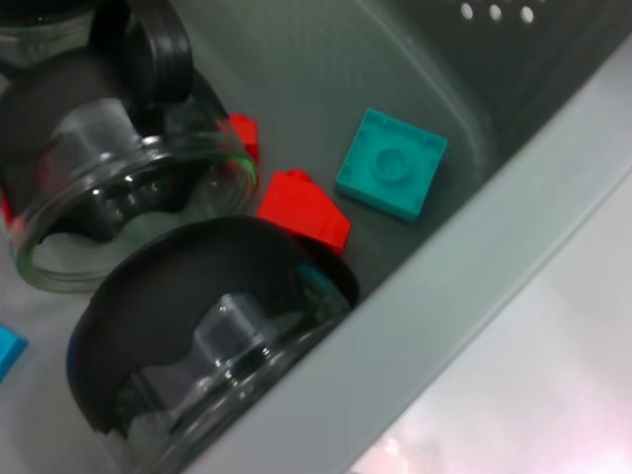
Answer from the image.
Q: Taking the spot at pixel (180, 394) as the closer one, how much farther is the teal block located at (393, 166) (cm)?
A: ~9 cm
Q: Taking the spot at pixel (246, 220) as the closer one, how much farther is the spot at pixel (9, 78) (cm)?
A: ~6 cm
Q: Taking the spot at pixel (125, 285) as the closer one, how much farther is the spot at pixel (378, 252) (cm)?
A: ~8 cm
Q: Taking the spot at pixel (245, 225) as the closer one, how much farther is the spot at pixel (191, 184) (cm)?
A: ~6 cm
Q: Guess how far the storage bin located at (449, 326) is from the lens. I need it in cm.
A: ~7 cm
